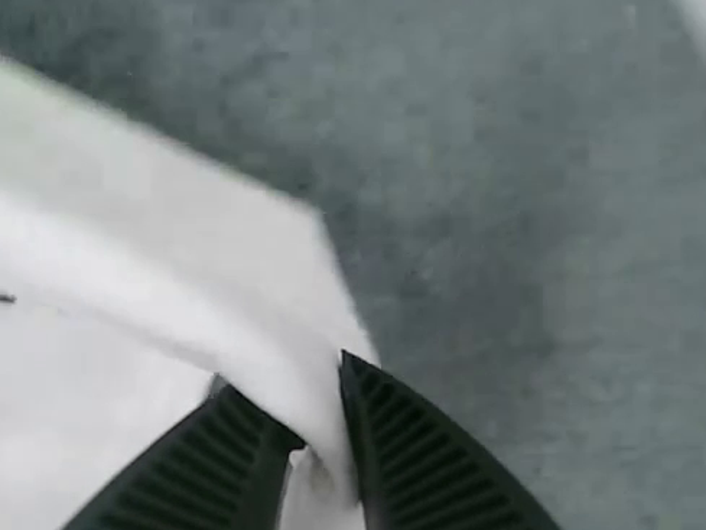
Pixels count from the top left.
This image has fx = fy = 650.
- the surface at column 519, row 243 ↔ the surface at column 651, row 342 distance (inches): 3.5
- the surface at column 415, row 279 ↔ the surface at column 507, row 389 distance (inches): 2.6
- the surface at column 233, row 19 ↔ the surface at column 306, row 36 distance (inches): 1.0
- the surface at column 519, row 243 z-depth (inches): 10.4
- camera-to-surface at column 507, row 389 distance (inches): 10.6
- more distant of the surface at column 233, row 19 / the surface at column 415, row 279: surface at column 415, row 279
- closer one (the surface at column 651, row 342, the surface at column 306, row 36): surface at column 306, row 36
